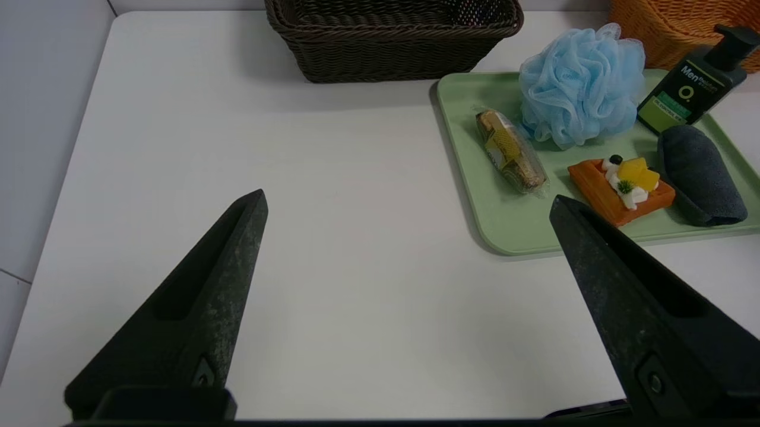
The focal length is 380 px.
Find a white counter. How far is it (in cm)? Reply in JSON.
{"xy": [380, 319], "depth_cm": 35.4}
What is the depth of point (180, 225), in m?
0.383
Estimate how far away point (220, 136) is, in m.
0.445
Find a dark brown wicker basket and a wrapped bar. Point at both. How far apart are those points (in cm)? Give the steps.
Dark brown wicker basket: pixel (386, 53), depth: about 45.6 cm
Wrapped bar: pixel (511, 150), depth: about 42.8 cm
Difference in the image plane: about 18.5 cm
Depth difference = 45.6 - 42.8 = 2.8 cm
Distance = sqrt(difference in the image plane^2 + depth difference^2) = sqrt(18.5^2 + 2.8^2) = 18.7 cm
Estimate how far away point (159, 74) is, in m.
0.487
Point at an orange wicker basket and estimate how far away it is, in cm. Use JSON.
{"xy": [671, 35], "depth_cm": 48.8}
